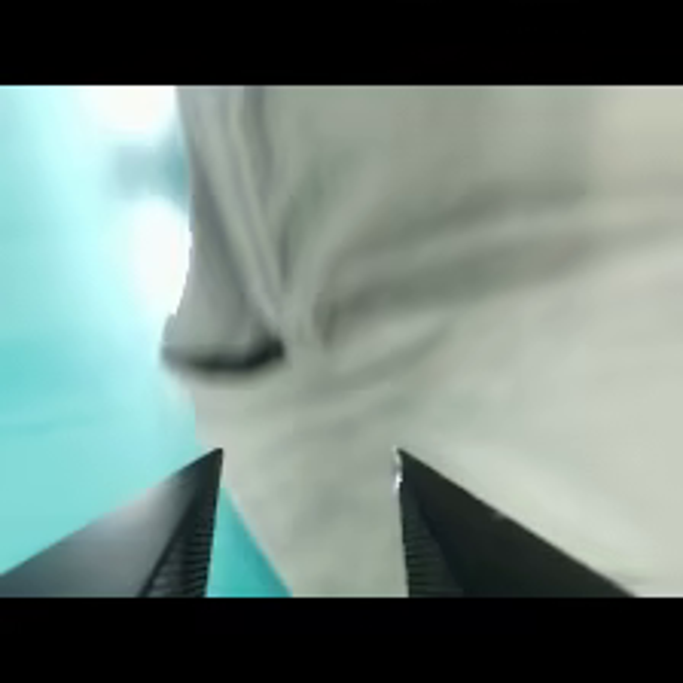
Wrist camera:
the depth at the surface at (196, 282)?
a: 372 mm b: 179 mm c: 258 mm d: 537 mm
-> c: 258 mm
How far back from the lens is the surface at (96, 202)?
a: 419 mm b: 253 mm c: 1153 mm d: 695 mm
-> b: 253 mm
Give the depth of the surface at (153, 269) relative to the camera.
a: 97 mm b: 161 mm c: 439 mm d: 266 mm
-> d: 266 mm
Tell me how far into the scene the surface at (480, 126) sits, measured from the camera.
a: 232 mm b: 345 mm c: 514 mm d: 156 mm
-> a: 232 mm
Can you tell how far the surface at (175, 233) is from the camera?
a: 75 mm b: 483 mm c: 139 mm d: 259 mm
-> d: 259 mm
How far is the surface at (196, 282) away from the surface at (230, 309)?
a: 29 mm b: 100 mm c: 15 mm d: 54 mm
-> c: 15 mm
